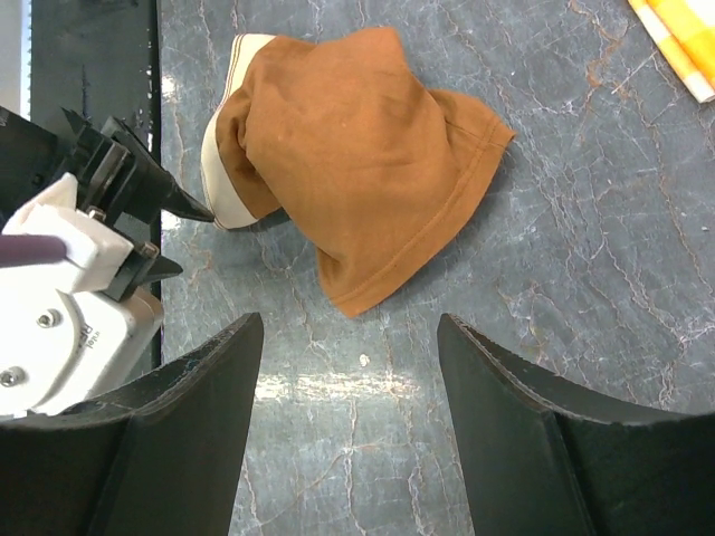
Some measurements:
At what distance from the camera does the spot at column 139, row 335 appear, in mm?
133 millimeters

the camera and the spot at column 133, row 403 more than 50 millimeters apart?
Yes

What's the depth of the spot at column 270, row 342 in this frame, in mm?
292 millimeters

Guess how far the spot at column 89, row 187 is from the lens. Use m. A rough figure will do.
0.17 meters

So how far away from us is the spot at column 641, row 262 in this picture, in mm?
240 millimeters

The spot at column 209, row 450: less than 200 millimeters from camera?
Yes

